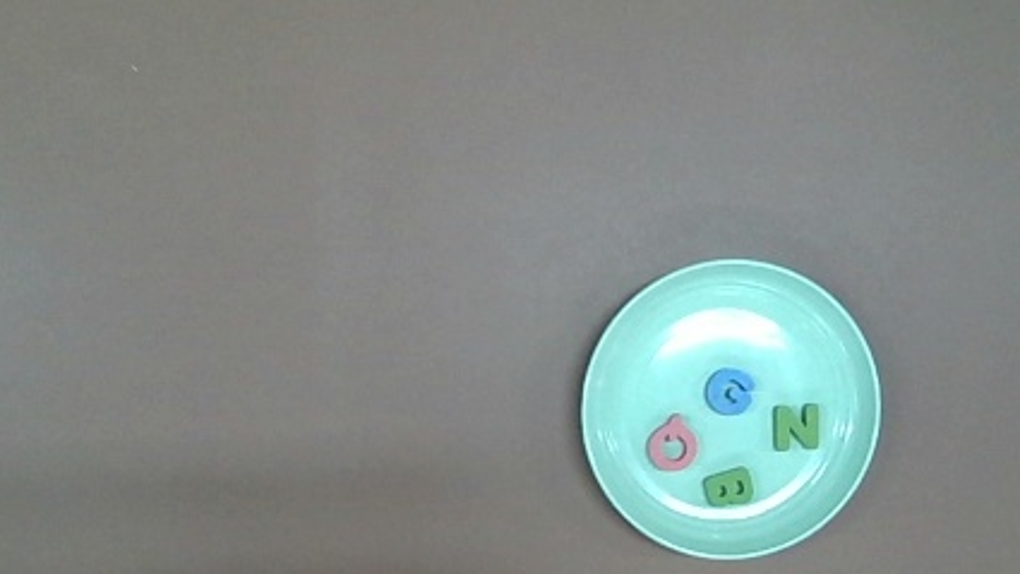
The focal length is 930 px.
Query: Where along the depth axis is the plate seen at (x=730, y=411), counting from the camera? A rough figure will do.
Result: About 63 cm.
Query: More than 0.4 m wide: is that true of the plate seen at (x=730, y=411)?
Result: No.
